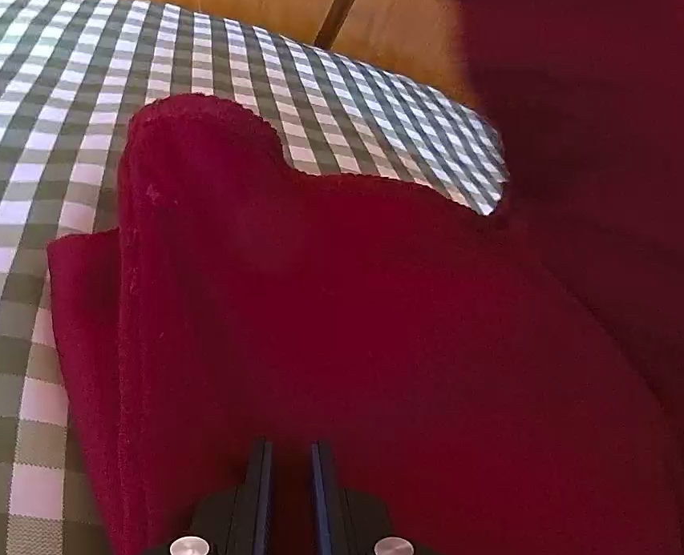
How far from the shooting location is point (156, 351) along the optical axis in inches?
4.86

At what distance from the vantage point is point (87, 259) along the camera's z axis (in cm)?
15.0

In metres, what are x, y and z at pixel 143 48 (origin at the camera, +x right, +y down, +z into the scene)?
(-0.135, -0.168, 0.305)

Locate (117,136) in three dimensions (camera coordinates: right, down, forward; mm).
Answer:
(-108, -72, 219)

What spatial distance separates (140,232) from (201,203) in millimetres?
27

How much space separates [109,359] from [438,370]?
0.103 metres

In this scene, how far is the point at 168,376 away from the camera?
12.1cm

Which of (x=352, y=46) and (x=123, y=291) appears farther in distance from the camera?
(x=352, y=46)

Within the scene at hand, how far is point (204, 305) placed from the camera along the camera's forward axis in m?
0.144

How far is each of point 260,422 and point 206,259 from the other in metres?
0.058

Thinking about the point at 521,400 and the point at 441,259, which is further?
the point at 441,259

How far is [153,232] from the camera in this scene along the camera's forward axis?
0.502 ft

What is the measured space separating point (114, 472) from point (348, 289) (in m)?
0.097

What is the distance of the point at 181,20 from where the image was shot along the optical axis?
37.9 centimetres

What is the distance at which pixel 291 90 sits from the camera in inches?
14.01

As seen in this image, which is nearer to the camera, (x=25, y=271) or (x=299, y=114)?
(x=25, y=271)

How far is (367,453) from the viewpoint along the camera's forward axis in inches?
5.16

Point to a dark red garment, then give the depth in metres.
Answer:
(371, 312), 0.167 metres
